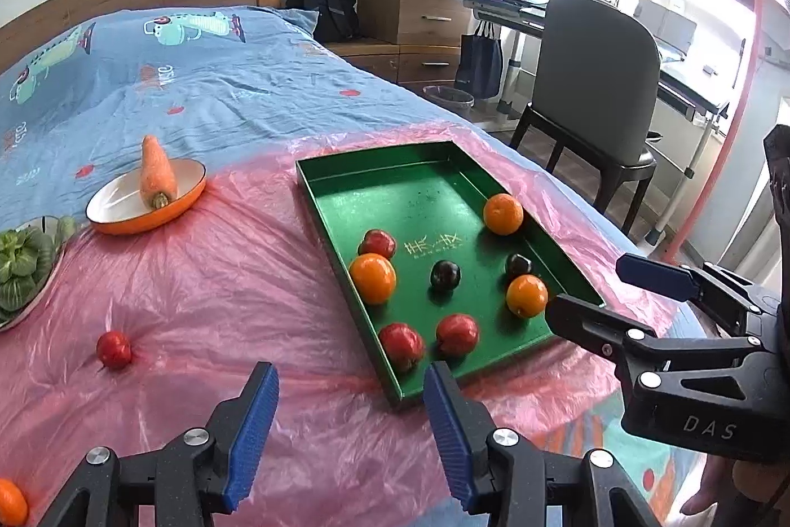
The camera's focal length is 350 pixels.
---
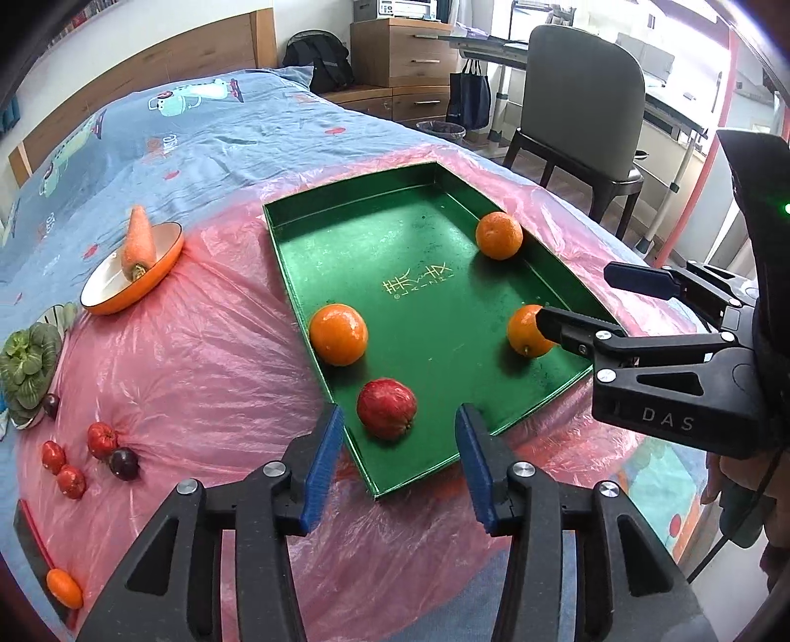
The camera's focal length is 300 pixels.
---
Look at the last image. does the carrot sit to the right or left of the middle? Left
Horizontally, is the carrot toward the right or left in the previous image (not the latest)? Left
